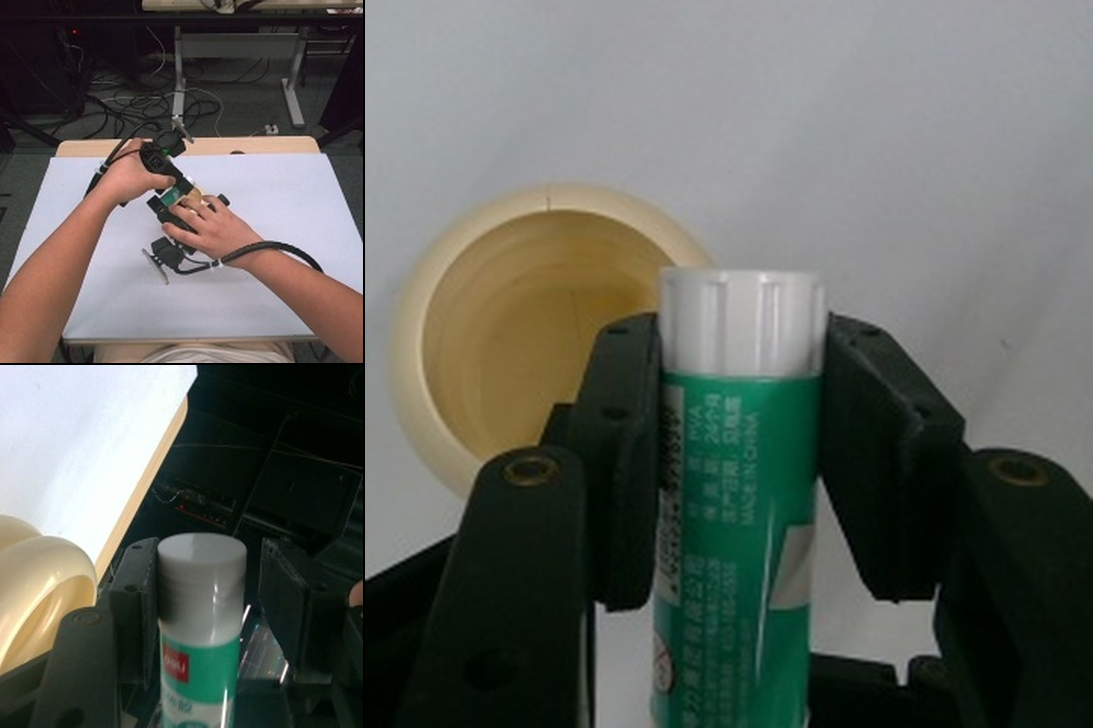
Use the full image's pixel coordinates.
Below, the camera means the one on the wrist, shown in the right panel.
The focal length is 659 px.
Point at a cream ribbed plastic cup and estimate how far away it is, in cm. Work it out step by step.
Pixel: (509, 343)
Edges: (404, 426), (627, 194)
Size in pixels = √((627 - 404)² + (426 - 194)²) = 322 px
Real size ≈ 9.2 cm
Distance = focal length × real size / size in pixels = 659 × 9.2 / 322 = 18.8 cm
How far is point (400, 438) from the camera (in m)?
0.269
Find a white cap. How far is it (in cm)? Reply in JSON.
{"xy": [742, 323], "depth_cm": 9.7}
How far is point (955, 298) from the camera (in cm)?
30.7
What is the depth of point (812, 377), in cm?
10.2
